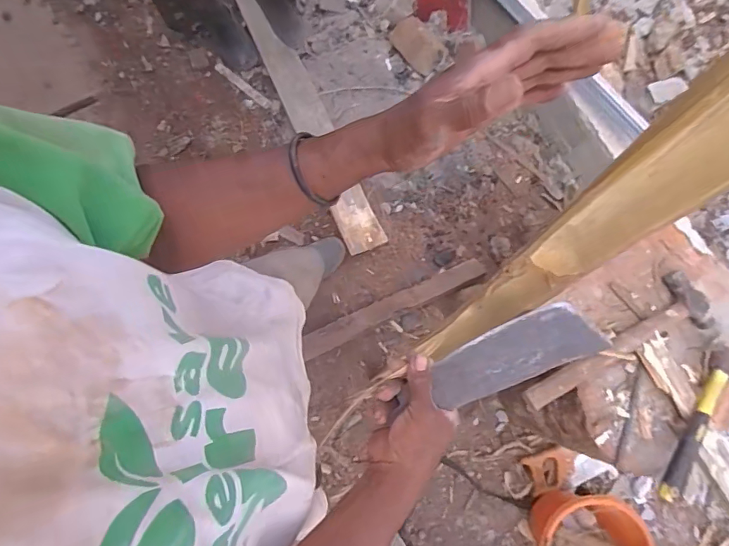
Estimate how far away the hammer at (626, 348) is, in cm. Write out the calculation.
Edges: (524, 391), (709, 300)
Physical size across the line of sight ≈ 33.3 cm
Apparent size = √((709 - 524)² + (391 - 300)²) = 206 px
Focal length ≈ 450 px
Depth = focal length · physical size / apparent size = 450 · 33.3 / 206 = 72.7 cm
